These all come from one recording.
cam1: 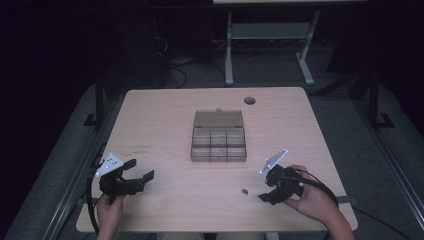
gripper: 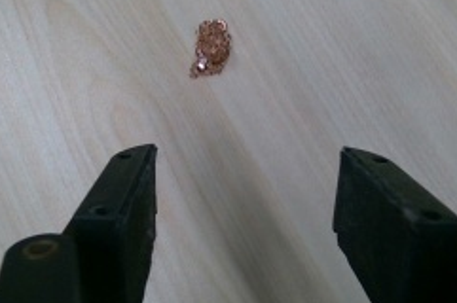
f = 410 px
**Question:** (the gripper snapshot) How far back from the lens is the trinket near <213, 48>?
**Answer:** 0.156 m.

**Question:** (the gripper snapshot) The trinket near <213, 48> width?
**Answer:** 0.012 m.

